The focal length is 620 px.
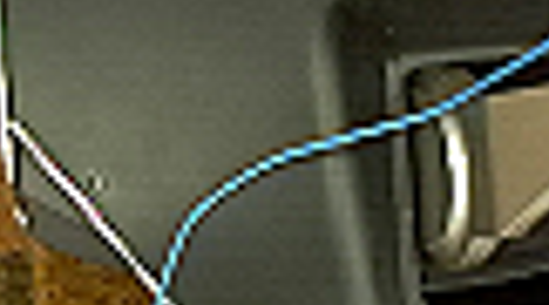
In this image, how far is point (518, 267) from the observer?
0.430 m

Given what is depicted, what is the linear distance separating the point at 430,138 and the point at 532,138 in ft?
0.227

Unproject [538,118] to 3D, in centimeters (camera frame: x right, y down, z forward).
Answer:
(12.2, -1.6, 27.4)

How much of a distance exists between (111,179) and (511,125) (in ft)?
0.763

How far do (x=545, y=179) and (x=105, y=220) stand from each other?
0.251 meters

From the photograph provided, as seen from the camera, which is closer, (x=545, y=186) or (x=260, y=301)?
(x=545, y=186)

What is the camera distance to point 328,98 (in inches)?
15.63

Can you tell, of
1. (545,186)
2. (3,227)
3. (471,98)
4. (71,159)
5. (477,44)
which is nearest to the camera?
(545,186)

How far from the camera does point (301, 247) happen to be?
0.389m

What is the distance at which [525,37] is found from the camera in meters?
0.454

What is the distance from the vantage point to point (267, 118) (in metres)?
0.394

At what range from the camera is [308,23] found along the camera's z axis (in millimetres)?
403

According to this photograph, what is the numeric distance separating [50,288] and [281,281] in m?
0.361

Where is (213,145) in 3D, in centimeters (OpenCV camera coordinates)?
(-3.7, -0.4, 39.0)

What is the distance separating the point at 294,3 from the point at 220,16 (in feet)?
0.160

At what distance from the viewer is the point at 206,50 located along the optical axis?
0.396 meters

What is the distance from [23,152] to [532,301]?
0.336 metres

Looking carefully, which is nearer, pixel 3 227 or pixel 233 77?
pixel 233 77

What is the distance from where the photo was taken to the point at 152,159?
1.264ft

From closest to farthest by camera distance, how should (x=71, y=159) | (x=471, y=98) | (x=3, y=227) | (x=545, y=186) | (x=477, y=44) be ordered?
1. (x=545, y=186)
2. (x=471, y=98)
3. (x=71, y=159)
4. (x=477, y=44)
5. (x=3, y=227)

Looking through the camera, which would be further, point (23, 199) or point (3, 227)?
point (3, 227)

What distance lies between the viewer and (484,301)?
0.400m

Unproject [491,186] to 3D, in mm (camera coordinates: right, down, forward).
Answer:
(111, 17, 304)
